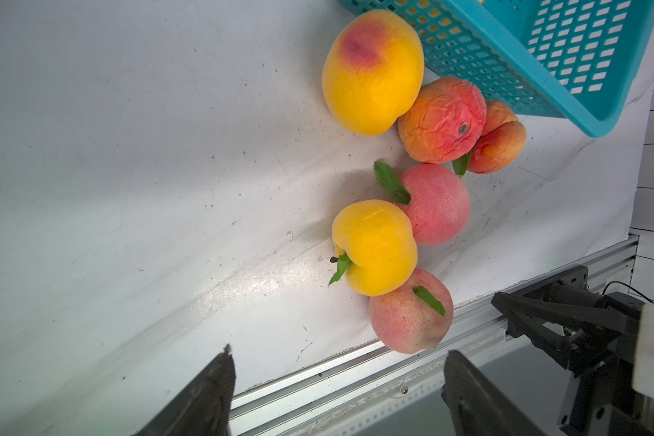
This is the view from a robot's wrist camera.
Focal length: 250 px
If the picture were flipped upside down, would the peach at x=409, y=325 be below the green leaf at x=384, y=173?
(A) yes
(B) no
B
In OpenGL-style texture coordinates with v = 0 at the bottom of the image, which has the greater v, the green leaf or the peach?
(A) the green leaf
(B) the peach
A
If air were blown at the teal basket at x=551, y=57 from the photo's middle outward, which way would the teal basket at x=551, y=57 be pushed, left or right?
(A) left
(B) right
B
